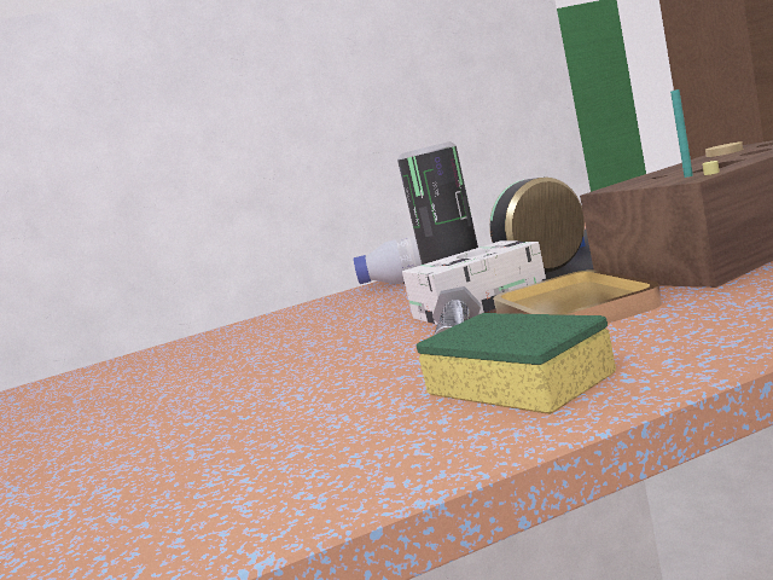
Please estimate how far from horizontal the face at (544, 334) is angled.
0°
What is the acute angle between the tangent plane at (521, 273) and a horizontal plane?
90°
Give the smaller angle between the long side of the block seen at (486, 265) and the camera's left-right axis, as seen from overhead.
23°
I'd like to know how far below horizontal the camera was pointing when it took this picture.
10°
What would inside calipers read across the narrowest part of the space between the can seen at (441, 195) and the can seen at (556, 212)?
0.6 inches
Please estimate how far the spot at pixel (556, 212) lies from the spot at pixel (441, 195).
4.3 inches
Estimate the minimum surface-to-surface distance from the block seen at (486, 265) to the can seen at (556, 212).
0.3 inches
